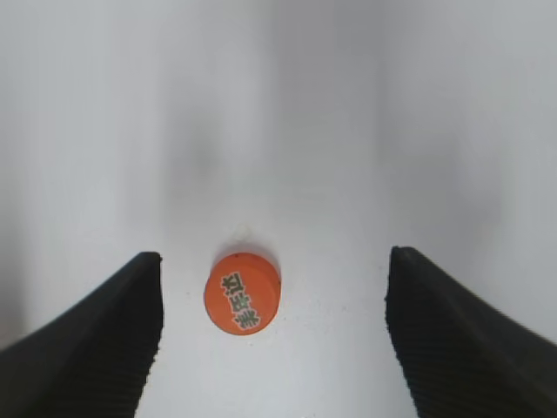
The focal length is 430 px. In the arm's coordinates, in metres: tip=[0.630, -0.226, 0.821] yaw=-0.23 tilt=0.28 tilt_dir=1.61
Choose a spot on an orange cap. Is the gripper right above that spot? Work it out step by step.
Orange cap: at (242, 289)
Spot straight below the gripper: (283, 239)
Gap right in the picture ≈ -0.014 m
Gap up in the picture ≈ -0.014 m
Picture right, in the arm's axes = (cos(yaw), sin(yaw)) = (cos(-0.23), sin(-0.23)) = (0.974, -0.228)
Picture up, in the arm's axes = (-sin(yaw), cos(yaw)) = (0.228, 0.974)
Move = gap right × picture right + gap up × picture up = -0.014 × (0.974, -0.228) + (-0.014) × (0.228, 0.974) = (-0.017, -0.010) m
Target = tip + move = (0.630, -0.226) + (-0.017, -0.010) = (0.613, -0.236) m
Length of the move = √((-0.017)² + (-0.010)²) = 0.01972 m
Lined up (within 0.02 m)? 0.01972 < 0.02, so yes
